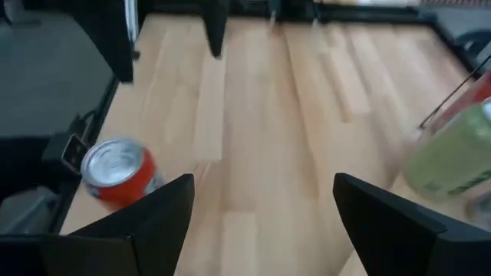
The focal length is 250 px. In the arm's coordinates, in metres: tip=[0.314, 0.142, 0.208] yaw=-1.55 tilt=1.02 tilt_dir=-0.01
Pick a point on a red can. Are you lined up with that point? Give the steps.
Red can: pixel (121, 175)
Where the gripper would land if lowered vertically: (245, 273)
Gap right in the image ≈ -0.116 m
Gap up in the image ≈ 0.057 m
Image right, in the arm's axes = (cos(yaw), sin(yaw)) = (cos(-1.55), sin(-1.55)) = (0.021, -1.000)
Image up, in the arm's axes = (-sin(yaw), cos(yaw)) = (1.000, 0.021)
Move = gap right × image right + gap up × image up = -0.116 × (0.021, -1.000) + 0.057 × (1.000, 0.021) = (0.055, 0.117) m
Target = tip + move = (0.314, 0.142) + (0.055, 0.117) = (0.369, 0.259) m
Length of the move = √(0.055² + 0.117²) = 0.129 m
Lined up (within 0.02 m)? 0.129 ≥ 0.02, so no
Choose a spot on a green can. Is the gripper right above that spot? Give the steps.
Green can: pixel (447, 167)
Where the gripper would land if lowered vertically: (245, 273)
Gap right in the image ≈ 0.207 m
Gap up in the image ≈ 0.082 m
Image right, in the arm's axes = (cos(yaw), sin(yaw)) = (cos(-1.55), sin(-1.55)) = (0.021, -1.000)
Image up, in the arm's axes = (-sin(yaw), cos(yaw)) = (1.000, 0.021)
Move = gap right × image right + gap up × image up = 0.207 × (0.021, -1.000) + 0.082 × (1.000, 0.021) = (0.086, -0.205) m
Target = tip + move = (0.314, 0.142) + (0.086, -0.205) = (0.400, -0.063) m
Length of the move = √(0.086² + (-0.205)²) = 0.222 m
Lined up (within 0.02 m)? 0.222 ≥ 0.02, so no
